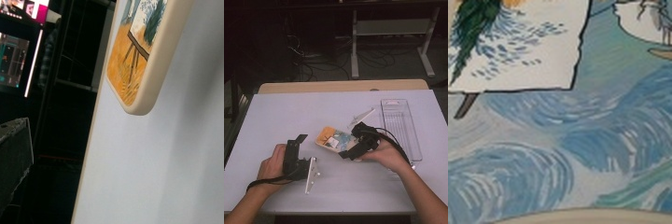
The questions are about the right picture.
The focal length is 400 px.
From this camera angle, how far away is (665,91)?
0.08 metres

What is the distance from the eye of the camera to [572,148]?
3.09 inches

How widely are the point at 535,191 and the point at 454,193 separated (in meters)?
0.02

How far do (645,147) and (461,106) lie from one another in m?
0.04

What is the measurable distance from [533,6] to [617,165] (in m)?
0.04

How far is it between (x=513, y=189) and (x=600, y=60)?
0.110 ft

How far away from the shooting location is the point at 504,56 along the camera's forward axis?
9.1 centimetres

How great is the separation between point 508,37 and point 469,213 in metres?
0.04

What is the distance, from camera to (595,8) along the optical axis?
0.10 m

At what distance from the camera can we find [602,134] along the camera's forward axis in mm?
79

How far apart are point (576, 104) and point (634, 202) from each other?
2.3 centimetres

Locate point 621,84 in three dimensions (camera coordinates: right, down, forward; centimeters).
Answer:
(1.2, -0.6, 8.4)

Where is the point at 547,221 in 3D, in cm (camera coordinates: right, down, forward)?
(-0.2, 2.0, 7.3)

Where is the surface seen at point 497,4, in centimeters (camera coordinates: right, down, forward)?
(-1.5, -2.6, 9.9)

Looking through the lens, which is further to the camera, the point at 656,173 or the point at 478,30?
the point at 478,30

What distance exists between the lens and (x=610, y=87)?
84 mm

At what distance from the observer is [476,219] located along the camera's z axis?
0.07 meters

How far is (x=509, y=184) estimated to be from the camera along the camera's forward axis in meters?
0.08

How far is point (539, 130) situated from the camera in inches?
3.19
